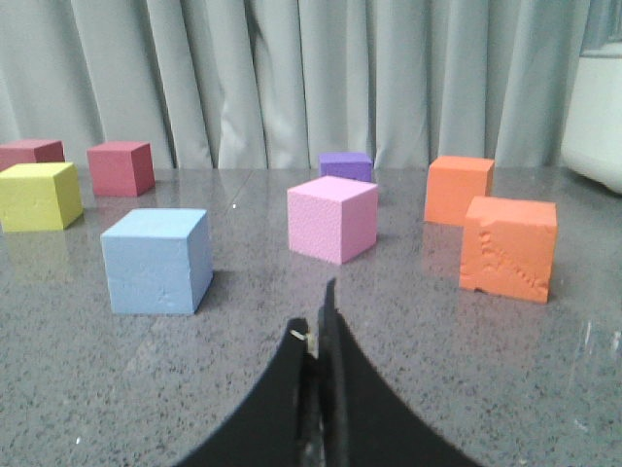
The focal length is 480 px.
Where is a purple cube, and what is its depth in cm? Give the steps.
Pixel: (353, 165)
Edges: (319, 164), (371, 167)
Size in the image = sqrt((371 - 319)^2 + (167 - 164)^2) = 52 px
Physical size ≈ 5.9 cm
Depth = focal length * physical size / size in the image = 480 * 5.9 / 52 = 54.5 cm
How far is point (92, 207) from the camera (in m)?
0.591
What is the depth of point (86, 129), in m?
0.772
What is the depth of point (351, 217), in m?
0.419
